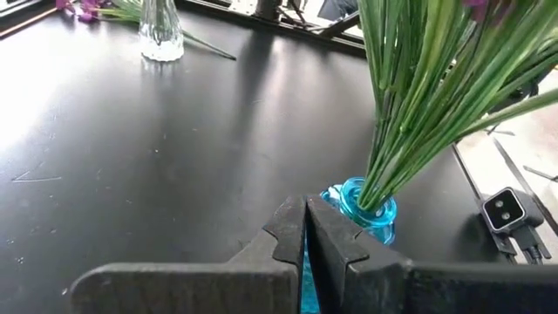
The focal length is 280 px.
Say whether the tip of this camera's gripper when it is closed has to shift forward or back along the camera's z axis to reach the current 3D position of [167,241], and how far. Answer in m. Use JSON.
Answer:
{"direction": "forward", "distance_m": 0.150}

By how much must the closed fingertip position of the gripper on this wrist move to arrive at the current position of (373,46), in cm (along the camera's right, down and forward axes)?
(3.3, -7.2, 2.2)

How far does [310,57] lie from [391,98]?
49.9cm

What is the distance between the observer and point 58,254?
23.1 centimetres

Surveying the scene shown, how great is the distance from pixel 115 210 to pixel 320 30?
57.5 centimetres

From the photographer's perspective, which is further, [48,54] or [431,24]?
[48,54]

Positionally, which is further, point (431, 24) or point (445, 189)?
point (445, 189)

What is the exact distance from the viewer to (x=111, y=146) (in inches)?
12.54

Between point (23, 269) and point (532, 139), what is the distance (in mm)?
3043

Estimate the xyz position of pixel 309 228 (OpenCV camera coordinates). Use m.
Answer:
(0.009, 0.022, 0.088)

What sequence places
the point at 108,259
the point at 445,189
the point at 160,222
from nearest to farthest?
the point at 108,259
the point at 160,222
the point at 445,189

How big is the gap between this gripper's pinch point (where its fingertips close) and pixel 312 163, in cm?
26.8

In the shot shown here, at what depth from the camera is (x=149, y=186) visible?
295 millimetres

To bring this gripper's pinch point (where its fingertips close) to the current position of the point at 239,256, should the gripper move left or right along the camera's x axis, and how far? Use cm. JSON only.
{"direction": "left", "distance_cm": 1.9}

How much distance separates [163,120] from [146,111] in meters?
0.028

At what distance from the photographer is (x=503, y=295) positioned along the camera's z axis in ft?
0.114

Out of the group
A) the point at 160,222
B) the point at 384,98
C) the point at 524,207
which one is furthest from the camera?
the point at 524,207

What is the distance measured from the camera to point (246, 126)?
1.300 ft

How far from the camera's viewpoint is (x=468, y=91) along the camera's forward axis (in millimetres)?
109

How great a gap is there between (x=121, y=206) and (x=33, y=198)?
0.076 m

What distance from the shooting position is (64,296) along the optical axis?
212 mm

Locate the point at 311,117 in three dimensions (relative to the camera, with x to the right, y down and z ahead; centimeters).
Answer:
(4.9, -6.6, 44.7)

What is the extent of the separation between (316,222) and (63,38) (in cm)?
54.7

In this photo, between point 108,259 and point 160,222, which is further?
point 160,222

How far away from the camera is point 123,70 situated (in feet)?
1.380

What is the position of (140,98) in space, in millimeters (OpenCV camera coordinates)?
(-193, -84, 386)

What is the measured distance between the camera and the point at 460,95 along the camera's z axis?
111 millimetres
